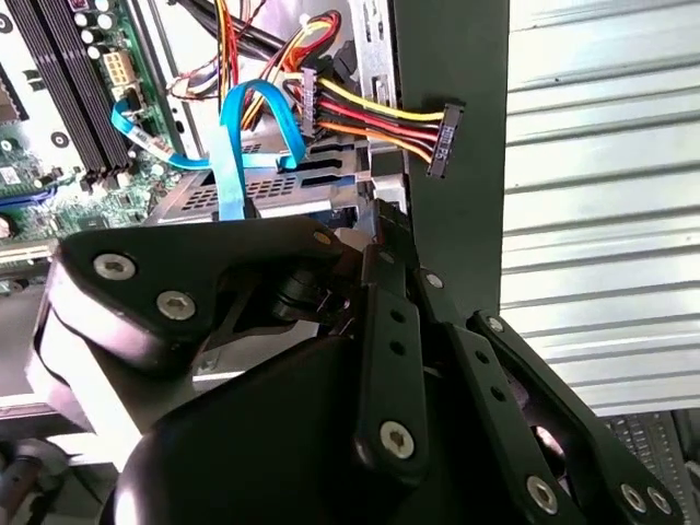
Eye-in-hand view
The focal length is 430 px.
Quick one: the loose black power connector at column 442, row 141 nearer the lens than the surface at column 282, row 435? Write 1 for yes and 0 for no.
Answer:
0
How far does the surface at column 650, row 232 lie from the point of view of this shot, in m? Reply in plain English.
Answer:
In camera coordinates, the surface at column 650, row 232 has a depth of 0.371m.
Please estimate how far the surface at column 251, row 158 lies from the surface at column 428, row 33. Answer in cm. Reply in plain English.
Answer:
The real-world distance between the surface at column 251, row 158 and the surface at column 428, row 33 is approximately 14.4cm.
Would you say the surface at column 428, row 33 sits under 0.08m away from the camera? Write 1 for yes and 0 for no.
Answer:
0
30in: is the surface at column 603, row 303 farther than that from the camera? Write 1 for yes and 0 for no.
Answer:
0
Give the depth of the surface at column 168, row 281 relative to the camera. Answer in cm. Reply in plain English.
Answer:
The surface at column 168, row 281 appears at a camera distance of 7.6cm.
